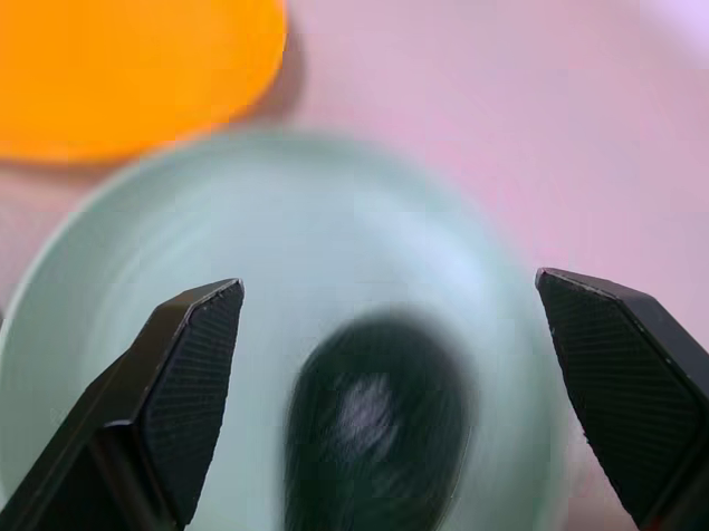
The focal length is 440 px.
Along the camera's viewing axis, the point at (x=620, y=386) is 7 cm out.
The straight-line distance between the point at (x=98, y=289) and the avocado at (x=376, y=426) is 10 cm.
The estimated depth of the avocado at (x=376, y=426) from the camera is 14 cm.
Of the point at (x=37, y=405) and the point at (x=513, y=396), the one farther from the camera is the point at (x=513, y=396).
